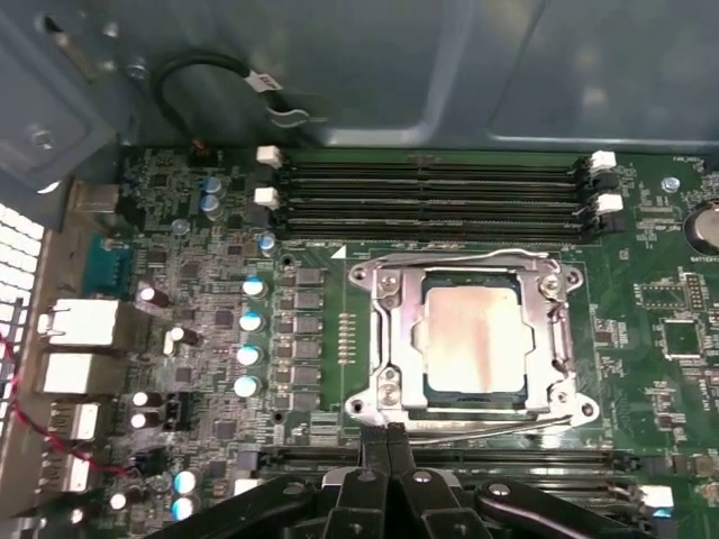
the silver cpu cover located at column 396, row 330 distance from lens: 18.5 centimetres
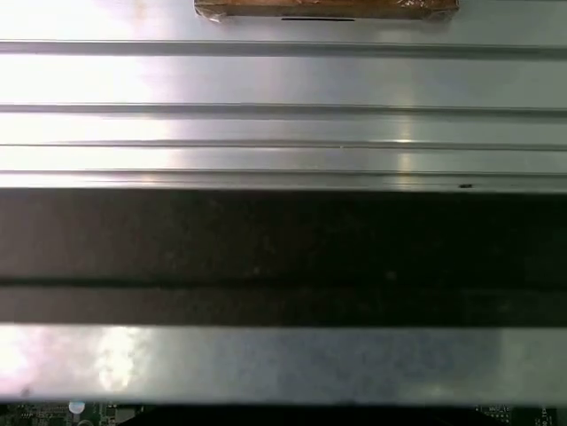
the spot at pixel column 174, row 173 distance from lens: 21.4 centimetres
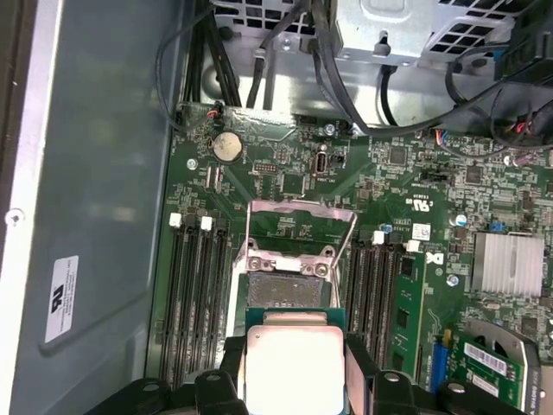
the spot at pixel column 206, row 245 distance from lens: 23.6 centimetres
